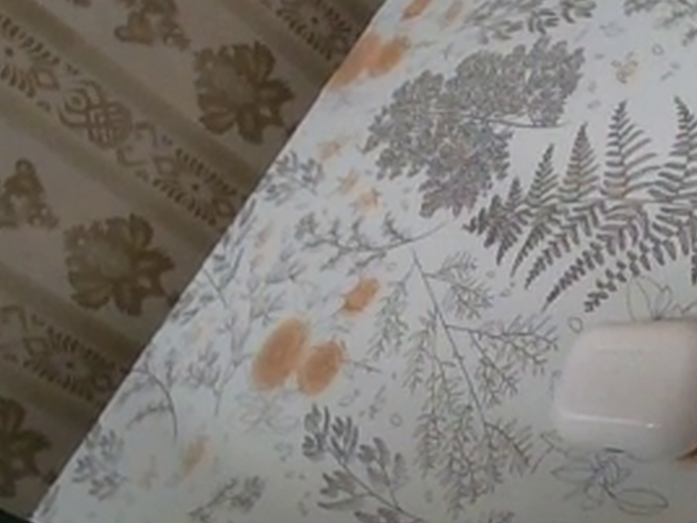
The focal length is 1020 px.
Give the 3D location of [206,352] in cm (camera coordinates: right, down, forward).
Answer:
(-7.5, 5.1, 57.6)

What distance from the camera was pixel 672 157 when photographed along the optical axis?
38.1cm

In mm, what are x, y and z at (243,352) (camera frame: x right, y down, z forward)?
(-53, 48, 545)

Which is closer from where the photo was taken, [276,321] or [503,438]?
[503,438]

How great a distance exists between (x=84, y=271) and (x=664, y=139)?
423 mm

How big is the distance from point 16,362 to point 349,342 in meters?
0.294

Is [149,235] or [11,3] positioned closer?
[11,3]

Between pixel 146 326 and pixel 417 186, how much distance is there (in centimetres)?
27.8

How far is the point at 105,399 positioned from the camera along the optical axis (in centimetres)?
71.2

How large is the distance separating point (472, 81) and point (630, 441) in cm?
27.2

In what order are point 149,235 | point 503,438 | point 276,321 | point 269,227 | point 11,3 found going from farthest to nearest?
point 149,235 → point 11,3 → point 269,227 → point 276,321 → point 503,438

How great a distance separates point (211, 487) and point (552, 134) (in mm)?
230

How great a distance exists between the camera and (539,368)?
370 mm

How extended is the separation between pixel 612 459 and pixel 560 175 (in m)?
0.148

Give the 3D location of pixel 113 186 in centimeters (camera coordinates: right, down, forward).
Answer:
(-14.7, -4.7, 69.3)

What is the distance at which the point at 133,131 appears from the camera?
2.268 feet

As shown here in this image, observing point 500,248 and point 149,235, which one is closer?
point 500,248

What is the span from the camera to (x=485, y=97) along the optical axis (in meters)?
0.509

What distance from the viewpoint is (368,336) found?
1.536 feet

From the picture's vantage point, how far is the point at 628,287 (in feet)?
1.177

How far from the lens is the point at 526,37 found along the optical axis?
0.514 meters

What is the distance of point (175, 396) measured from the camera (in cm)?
57.6

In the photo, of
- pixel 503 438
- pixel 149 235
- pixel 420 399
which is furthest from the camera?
pixel 149 235
